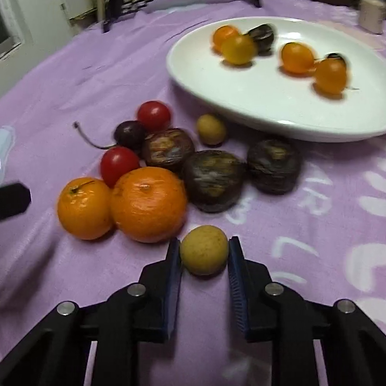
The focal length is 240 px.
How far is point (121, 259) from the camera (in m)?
0.135
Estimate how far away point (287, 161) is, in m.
0.142
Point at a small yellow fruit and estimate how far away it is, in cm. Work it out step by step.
Location: (204, 255)
Opposite edges: (204, 225), (204, 277)
Span in the image = 277 - 225 = 52 px
Physical span ≈ 2.6 cm
Depth = focal length * physical span / span in the image = 240 * 2.6 / 52 = 12.0 cm
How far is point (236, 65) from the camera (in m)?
0.242
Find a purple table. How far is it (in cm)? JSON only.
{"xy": [384, 241], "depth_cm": 12.0}
